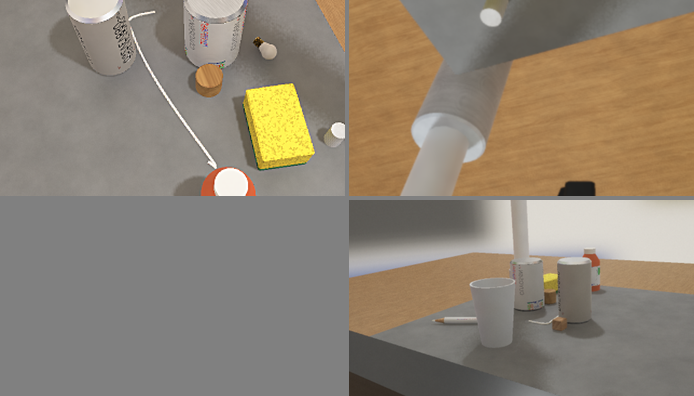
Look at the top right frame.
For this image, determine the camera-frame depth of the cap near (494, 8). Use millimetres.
around 460 mm
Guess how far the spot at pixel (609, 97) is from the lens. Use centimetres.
around 146.3 cm
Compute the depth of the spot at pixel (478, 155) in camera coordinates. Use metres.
around 0.629 m
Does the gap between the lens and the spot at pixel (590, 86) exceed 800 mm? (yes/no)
yes
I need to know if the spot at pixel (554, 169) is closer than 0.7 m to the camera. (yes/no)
no
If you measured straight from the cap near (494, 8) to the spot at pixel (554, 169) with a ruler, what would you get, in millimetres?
around 1341 mm
